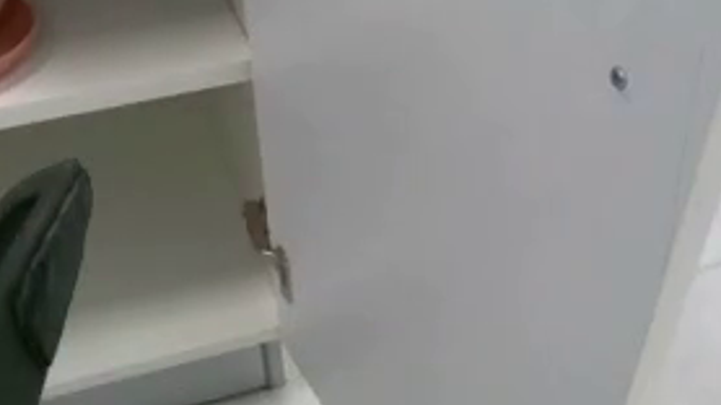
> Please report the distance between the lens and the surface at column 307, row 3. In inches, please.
20.0 inches
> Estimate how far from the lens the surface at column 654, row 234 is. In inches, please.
11.9 inches
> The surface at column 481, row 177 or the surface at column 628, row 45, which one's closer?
the surface at column 628, row 45
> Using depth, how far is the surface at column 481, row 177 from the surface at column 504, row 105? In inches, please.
1.8 inches
